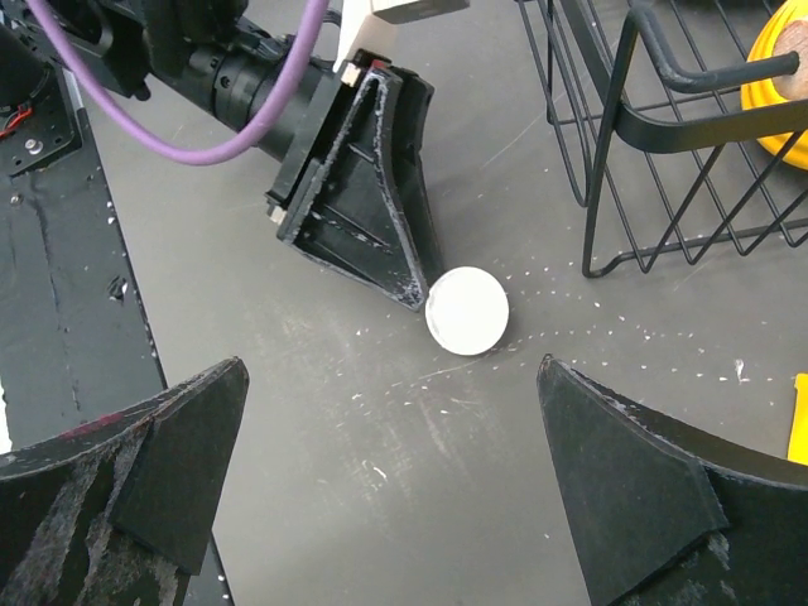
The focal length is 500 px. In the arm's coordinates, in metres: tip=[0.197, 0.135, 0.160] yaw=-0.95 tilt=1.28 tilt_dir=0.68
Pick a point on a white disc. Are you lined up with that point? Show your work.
White disc: pixel (467, 303)
Spot straight below the gripper: (441, 442)
Gap right in the picture ≈ 0.019 m
Gap up in the picture ≈ 0.078 m
Picture right, in the arm's axes = (cos(yaw), sin(yaw)) = (cos(-0.95), sin(-0.95)) = (0.582, -0.813)
Picture up, in the arm's axes = (-sin(yaw), cos(yaw)) = (0.813, 0.582)
Move = gap right × picture right + gap up × picture up = 0.019 × (0.582, -0.813) + 0.078 × (0.813, 0.582) = (0.074, 0.030) m
New position = tip + move = (0.197, 0.135) + (0.074, 0.030) = (0.271, 0.165) m
Length of the move = √(0.074² + 0.030²) = 0.080 m
Lined up (within 0.02 m)? 0.080 ≥ 0.02, so no
